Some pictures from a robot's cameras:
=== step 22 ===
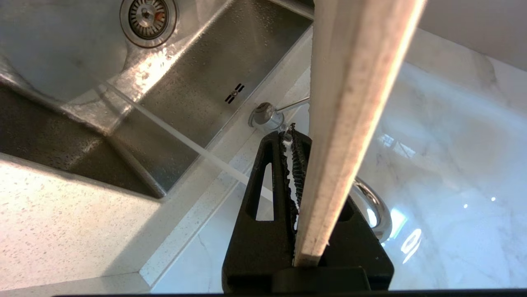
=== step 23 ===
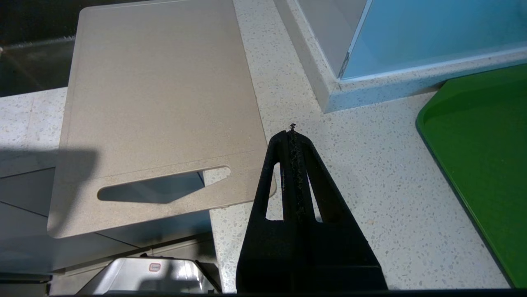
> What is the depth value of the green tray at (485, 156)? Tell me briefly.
33.7 cm from the camera.
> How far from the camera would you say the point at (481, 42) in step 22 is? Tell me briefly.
Maybe 60.8 cm.
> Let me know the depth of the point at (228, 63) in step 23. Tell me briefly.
36.6 cm from the camera.
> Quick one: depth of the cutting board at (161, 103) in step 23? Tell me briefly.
Somewhere near 33.9 cm.
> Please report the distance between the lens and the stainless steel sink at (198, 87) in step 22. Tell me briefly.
Depth: 55.7 cm.
